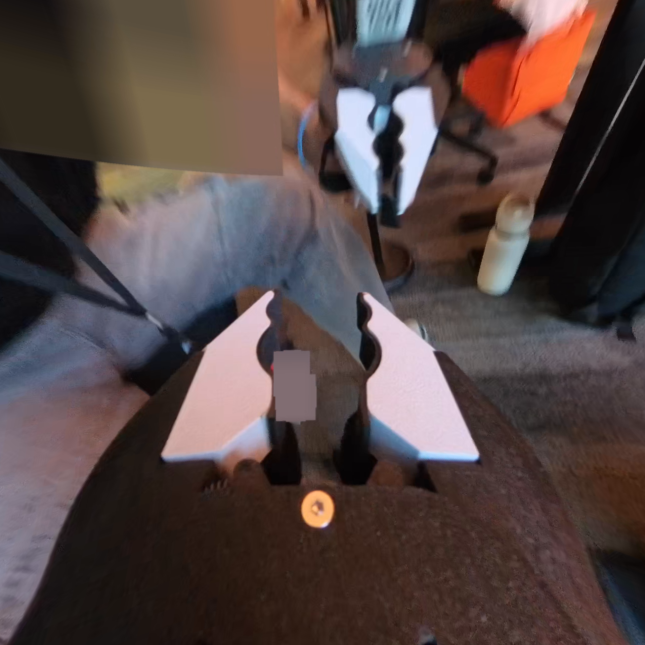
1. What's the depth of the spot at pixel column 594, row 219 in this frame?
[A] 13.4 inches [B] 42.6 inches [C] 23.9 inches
C
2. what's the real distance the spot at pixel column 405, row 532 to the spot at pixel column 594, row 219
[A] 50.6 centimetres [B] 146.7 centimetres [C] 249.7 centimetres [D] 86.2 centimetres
D
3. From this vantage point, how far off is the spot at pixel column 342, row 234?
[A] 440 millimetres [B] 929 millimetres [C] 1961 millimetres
A
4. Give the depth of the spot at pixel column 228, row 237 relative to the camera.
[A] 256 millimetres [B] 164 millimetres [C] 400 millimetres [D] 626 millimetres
C
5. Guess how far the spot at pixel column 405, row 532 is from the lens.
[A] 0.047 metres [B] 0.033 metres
A
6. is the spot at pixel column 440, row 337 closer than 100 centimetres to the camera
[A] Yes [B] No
A
